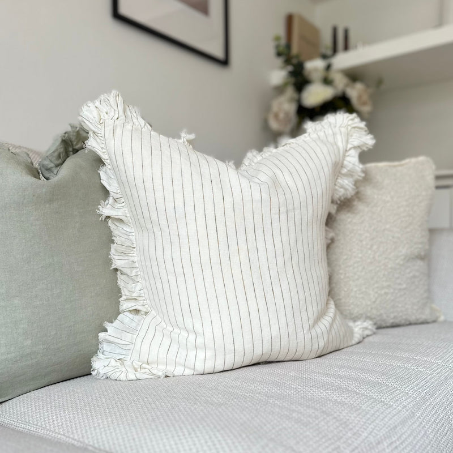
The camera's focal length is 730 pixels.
### Can I get the width of the striped cushion located at column 218, row 246 (metres)?
Around 0.57 metres.

### How broad is the flower arrangement located at column 311, row 92 (metres)?
Around 0.31 metres.

### What distance separates the striped cushion located at column 218, row 246 from the camera (metres)?
Around 1.29 metres.

### Say the depth of the flower arrangement located at column 311, row 92. (Unit: metres)
Around 2.30 metres.

